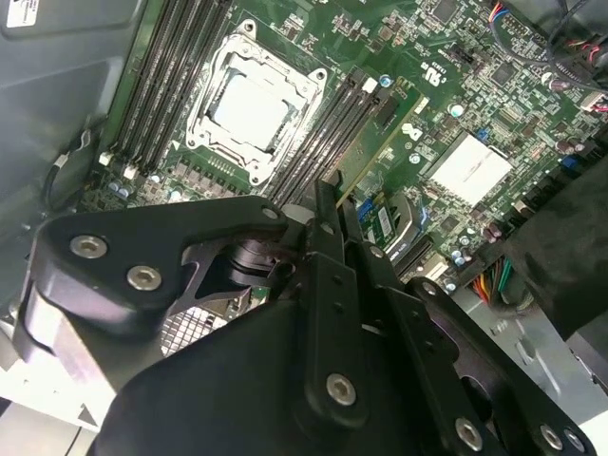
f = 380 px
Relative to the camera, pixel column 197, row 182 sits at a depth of 31 cm.
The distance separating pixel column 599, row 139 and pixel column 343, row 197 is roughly 23 cm.
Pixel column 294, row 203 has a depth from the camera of 31 cm.
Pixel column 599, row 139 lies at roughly 26 cm from the camera.
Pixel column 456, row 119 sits 27 cm from the camera.
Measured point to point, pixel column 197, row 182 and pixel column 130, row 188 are 6 cm apart.
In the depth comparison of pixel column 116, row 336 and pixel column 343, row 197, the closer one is pixel column 116, row 336.
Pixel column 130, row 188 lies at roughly 31 cm from the camera.
